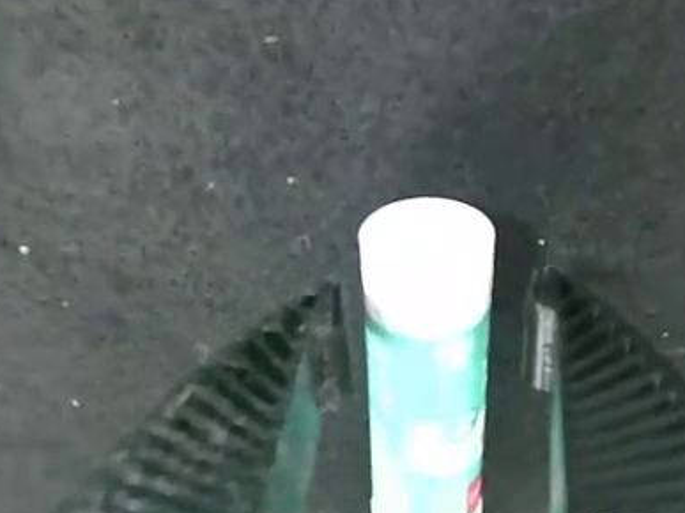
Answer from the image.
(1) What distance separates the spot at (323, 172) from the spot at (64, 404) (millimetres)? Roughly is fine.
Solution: 80 millimeters
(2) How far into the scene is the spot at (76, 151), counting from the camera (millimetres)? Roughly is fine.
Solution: 137 millimeters
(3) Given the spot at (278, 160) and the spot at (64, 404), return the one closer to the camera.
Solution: the spot at (278, 160)
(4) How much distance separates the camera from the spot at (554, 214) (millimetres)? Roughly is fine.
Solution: 123 millimeters
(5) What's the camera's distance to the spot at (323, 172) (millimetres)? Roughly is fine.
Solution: 127 millimeters
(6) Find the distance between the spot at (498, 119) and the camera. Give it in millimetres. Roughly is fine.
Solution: 116 millimeters
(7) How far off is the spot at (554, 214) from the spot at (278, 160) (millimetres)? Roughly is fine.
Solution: 45 millimeters
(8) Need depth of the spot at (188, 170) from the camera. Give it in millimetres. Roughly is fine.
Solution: 133 millimeters
